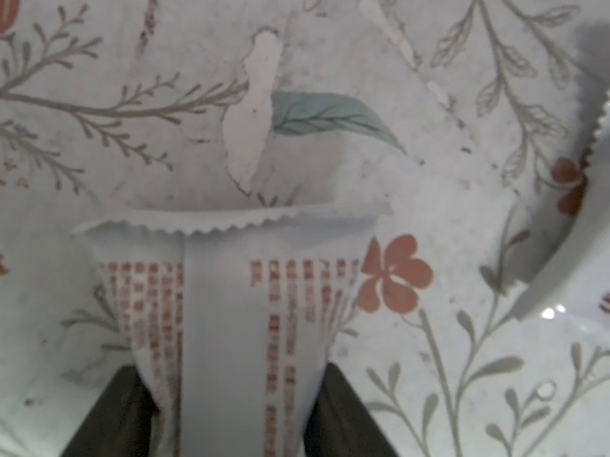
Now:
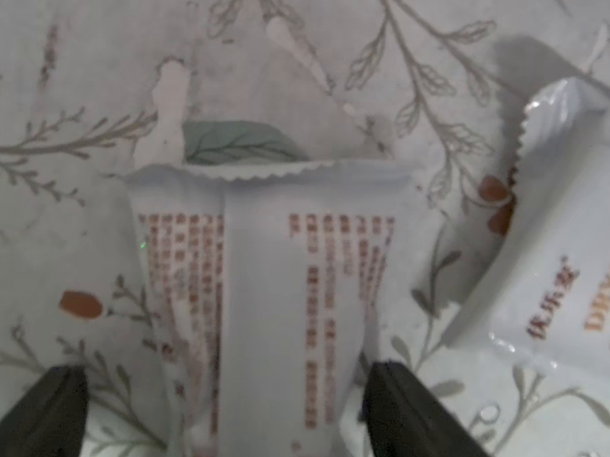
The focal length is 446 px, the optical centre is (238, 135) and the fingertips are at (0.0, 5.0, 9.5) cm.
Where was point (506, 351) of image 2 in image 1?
[574, 327]
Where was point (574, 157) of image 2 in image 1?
out of view
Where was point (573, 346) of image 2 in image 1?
out of view
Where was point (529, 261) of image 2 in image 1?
[606, 239]
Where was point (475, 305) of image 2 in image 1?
[543, 284]
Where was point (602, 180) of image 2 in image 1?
out of view
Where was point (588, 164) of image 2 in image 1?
out of view
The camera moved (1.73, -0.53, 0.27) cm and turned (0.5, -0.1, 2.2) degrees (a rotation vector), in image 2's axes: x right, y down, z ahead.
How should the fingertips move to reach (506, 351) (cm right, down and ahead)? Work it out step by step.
In image 1: (574, 327)
Lens distortion: small
With the camera's turn undone = (574, 327) rotated by (-0.5, 0.1, -2.2) degrees = (584, 319)
Disparity in x = 584 − 506 = 78 px
Pixels from centre = 584 − 238 = 346 px
Depth = (focal length × move right − pixels from centre × move ahead) / disparity = (446 × 1.73 − 346 × 0.27) / 78 = (771.58 − 93.42) / 78 = 678.16 / 78 = 8.7 cm
Right of the camera ≈ 5.3 cm
Down from the camera ≈ 4.0 cm
Offset = (right, down, depth) − fingertips = (5.3, 4.0, 8.7) − (0.0, 5.0, 9.5) = (5.3, -1.0, -0.8) cm
Is that point where the fingertips would close? no
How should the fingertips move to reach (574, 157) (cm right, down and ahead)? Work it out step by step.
In image 1: out of view, so can't triangulate
Depth ≈ 8.1 cm
Right of the camera = (x − centre x) × depth / focal length = (574 − 238) × 8.1 / 446 = 6.1 cm
Down from the camera = (y − centre y) × depth / focal length = (157 − 135) × 8.1 / 446 = 0.4 cm
Offset = (right, down, depth) − fingertips = (6.1, 0.4, 8.1) − (0.0, 5.0, 9.5) = (6.1, -4.6, -1.4) cm
Is that point where the fingertips would close? no
